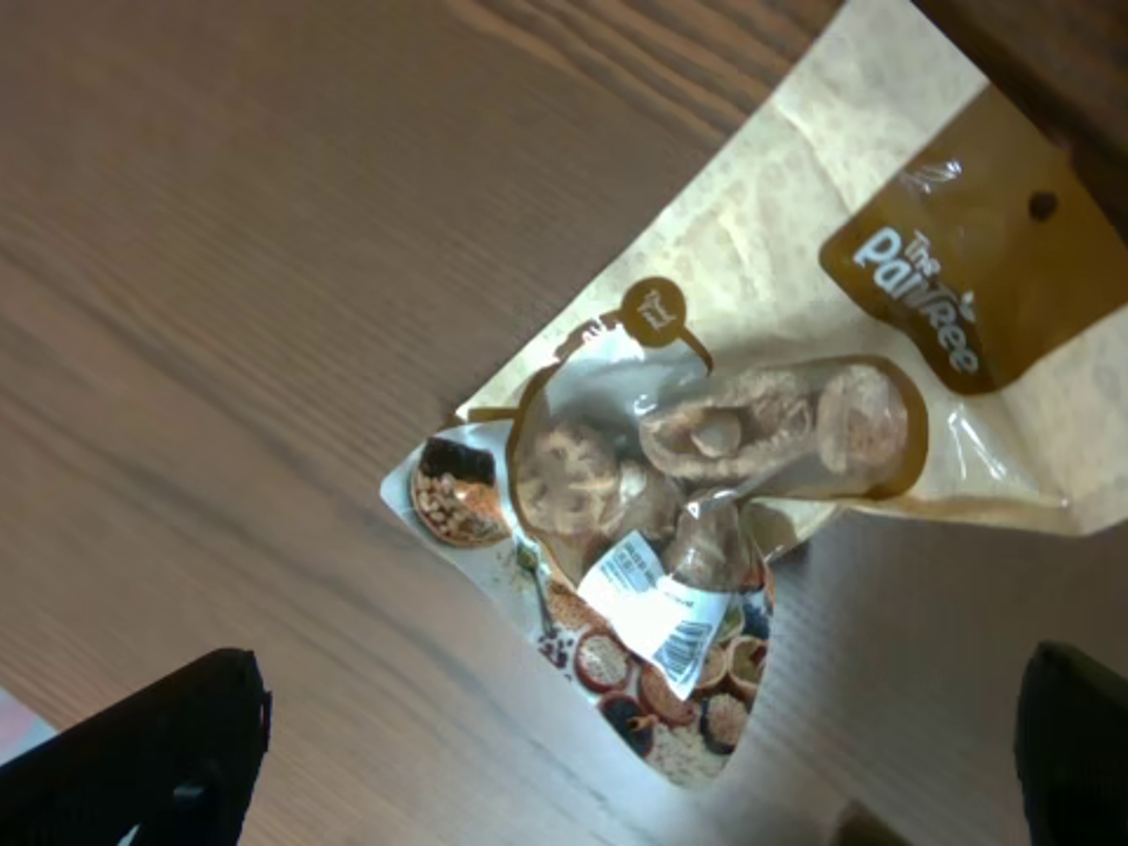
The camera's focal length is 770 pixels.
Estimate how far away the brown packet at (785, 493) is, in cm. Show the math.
True size ~ 20.4 cm
Opposite edges: (585, 693), (1087, 195)
Size in the image = sqrt((1087 - 585)**2 + (693 - 195)**2) = 707 px
Distance from the camera = focal length * true size / size in the image = 770 * 20.4 / 707 = 22.2 cm
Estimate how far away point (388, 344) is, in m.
0.298
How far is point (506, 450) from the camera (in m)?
0.269
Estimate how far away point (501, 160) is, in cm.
26.5
